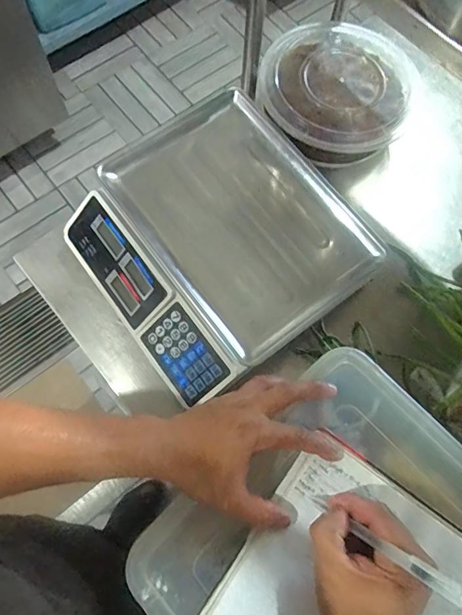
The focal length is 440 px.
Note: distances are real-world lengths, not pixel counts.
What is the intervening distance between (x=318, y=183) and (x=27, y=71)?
108.2 centimetres

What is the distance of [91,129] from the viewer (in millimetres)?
1589

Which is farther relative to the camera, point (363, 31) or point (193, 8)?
point (193, 8)

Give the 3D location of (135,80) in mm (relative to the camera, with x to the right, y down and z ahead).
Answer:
(-365, -870, 1687)

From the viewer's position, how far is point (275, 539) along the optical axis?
39.4 centimetres

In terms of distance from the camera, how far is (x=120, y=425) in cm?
38.1

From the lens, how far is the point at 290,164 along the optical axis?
24.05 inches

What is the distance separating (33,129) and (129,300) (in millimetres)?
1070

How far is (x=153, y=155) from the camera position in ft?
1.96

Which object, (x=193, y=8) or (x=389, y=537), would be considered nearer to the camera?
(x=389, y=537)

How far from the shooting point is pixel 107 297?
2.024 feet

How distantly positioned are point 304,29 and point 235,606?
2.551 ft

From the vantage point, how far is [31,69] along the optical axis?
1.26m

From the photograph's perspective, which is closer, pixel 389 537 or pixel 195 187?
pixel 389 537

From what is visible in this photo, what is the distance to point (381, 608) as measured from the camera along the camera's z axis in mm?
311

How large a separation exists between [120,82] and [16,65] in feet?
1.67

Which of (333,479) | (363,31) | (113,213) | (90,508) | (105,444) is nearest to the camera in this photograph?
(105,444)

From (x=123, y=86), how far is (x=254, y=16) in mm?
1288

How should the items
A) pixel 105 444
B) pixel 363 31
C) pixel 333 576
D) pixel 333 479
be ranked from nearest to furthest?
pixel 333 576 → pixel 105 444 → pixel 333 479 → pixel 363 31

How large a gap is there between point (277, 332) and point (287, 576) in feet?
0.81

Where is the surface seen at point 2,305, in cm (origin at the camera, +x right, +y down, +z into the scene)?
(-71.5, -0.5, 138.0)

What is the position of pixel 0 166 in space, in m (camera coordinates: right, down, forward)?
(-0.779, -0.479, 1.493)

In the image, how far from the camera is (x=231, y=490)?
37.7 centimetres
